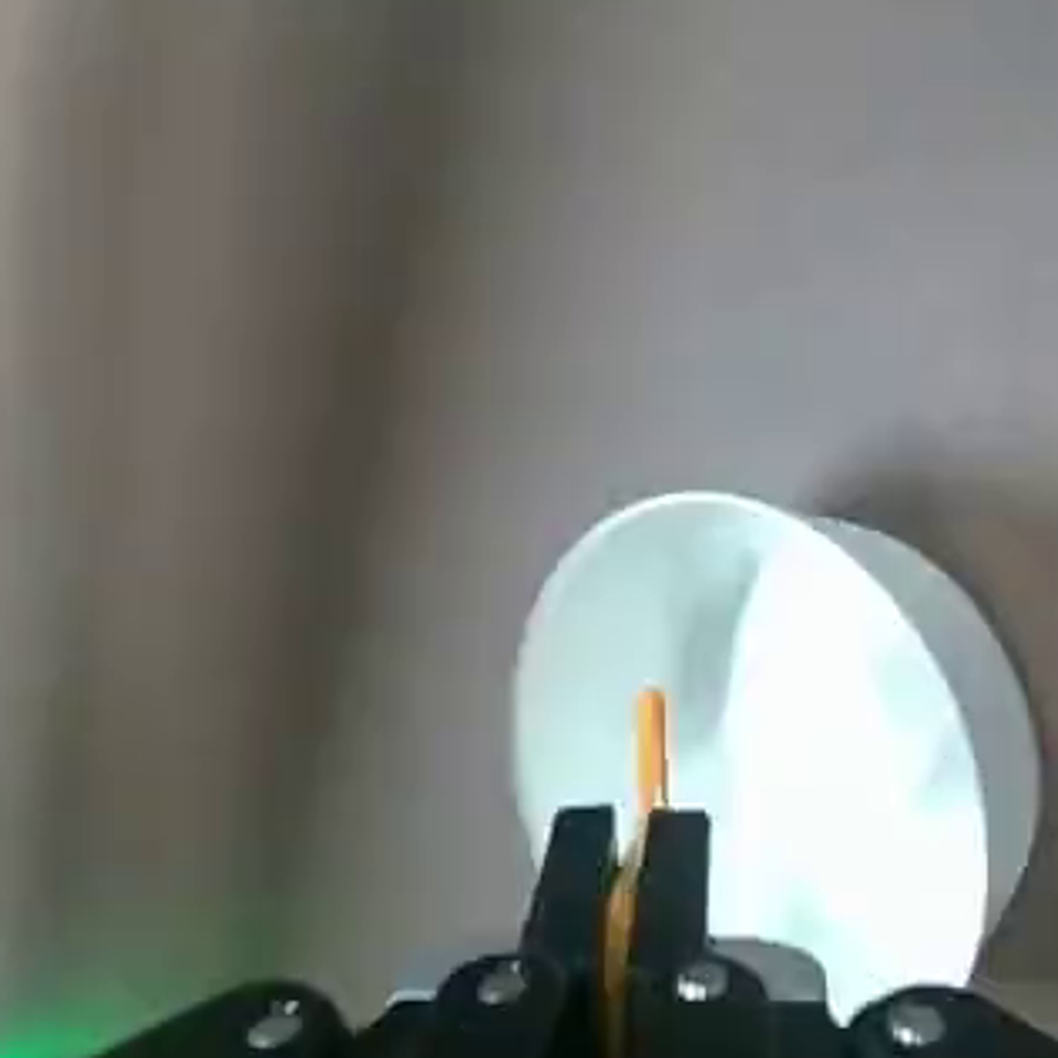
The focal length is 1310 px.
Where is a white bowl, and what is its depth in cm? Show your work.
Position in the image: (851, 730)
Opposite edges: (537, 600), (1025, 862)
Size in pixels = √((1025 - 537)² + (862 - 600)²) = 554 px
Actual size ≈ 11.9 cm
Depth = focal length · actual size / size in pixels = 1310 · 11.9 / 554 = 28.1 cm
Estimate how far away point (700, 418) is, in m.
0.325
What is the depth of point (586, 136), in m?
0.346
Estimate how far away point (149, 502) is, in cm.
51.8
